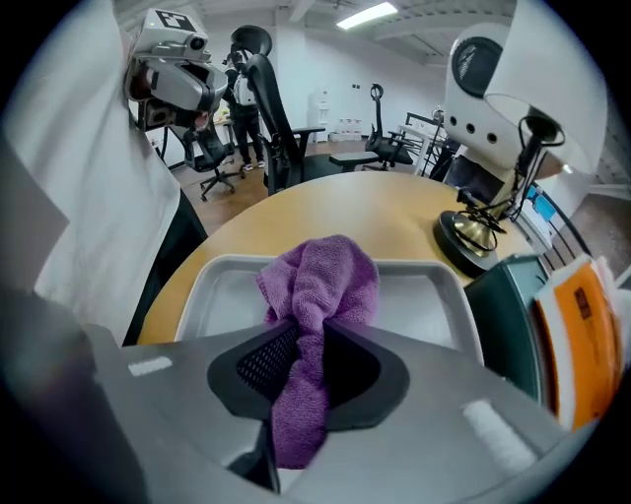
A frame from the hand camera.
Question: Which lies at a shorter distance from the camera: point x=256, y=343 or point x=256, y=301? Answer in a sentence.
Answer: That would be point x=256, y=343.

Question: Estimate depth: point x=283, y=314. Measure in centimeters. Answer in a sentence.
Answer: The depth is 10.8 cm.

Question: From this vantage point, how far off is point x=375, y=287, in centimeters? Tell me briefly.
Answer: Around 11.7 cm.

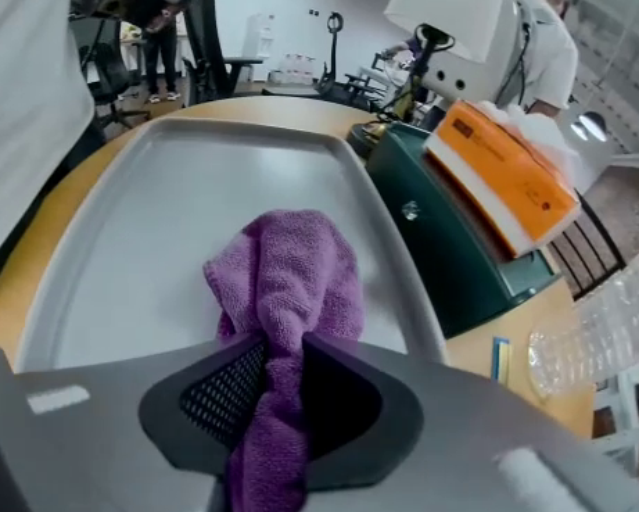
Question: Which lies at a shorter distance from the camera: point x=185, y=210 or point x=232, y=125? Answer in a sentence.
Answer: That would be point x=185, y=210.

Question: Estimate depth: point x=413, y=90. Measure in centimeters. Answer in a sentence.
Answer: The depth is 25.9 cm.

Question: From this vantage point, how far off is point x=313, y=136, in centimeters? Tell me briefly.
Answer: Around 25.6 cm.

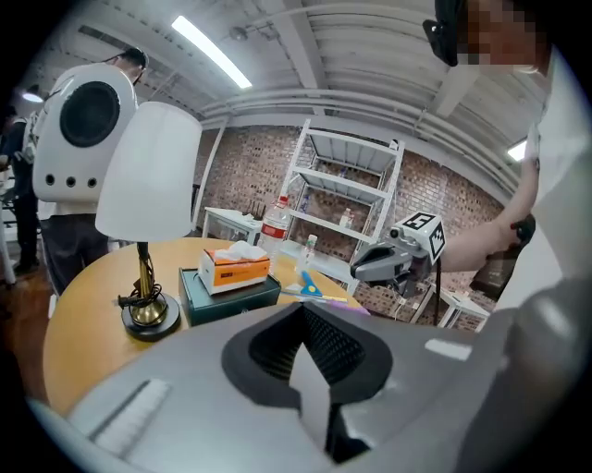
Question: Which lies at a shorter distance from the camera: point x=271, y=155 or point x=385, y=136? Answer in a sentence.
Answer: That would be point x=385, y=136.

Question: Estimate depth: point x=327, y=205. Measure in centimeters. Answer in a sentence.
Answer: The depth is 180.6 cm.

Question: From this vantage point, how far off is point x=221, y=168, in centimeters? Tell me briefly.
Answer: Around 236.5 cm.

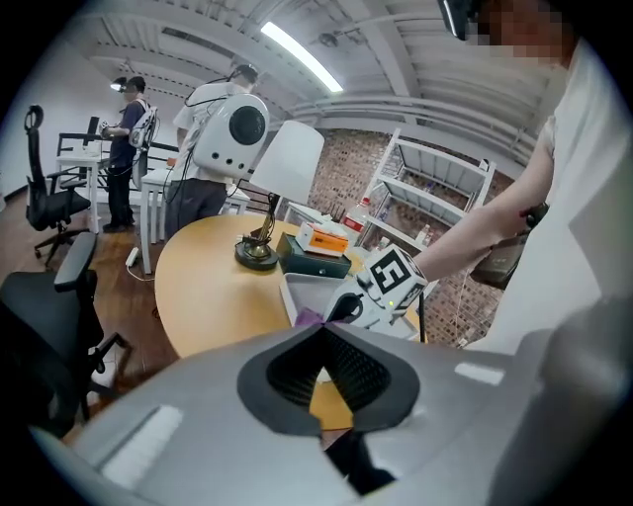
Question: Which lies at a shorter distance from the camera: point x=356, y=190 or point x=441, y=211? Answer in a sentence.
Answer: That would be point x=441, y=211.

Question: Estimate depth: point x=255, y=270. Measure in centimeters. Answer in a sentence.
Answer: The depth is 39.2 cm.

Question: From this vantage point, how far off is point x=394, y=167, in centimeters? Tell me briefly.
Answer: Around 177.1 cm.

